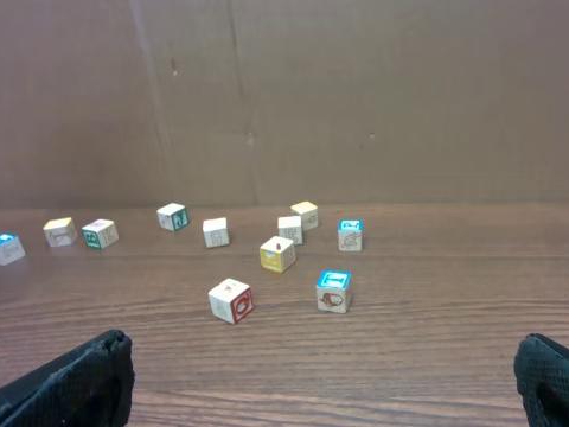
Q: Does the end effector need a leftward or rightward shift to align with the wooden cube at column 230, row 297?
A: left
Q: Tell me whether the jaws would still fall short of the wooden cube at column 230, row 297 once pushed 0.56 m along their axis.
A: no
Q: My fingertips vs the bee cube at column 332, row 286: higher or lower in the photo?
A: lower
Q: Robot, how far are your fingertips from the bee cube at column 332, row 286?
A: 0.292 m
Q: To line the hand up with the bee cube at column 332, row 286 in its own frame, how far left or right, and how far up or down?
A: left 0.002 m and down 0.156 m
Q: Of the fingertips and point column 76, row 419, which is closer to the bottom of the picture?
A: point column 76, row 419
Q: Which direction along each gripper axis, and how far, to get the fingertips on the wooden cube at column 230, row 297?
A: left 0.102 m, down 0.161 m and forward 0.236 m
